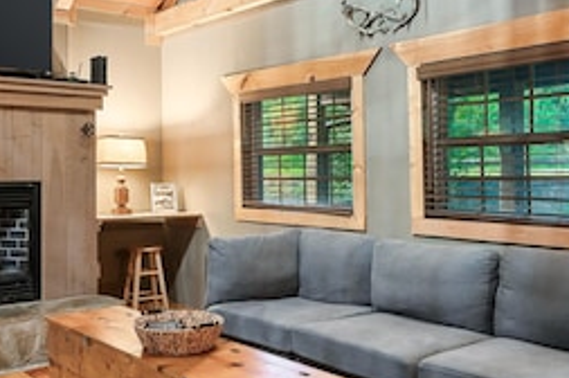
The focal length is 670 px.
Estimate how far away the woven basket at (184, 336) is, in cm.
268.2
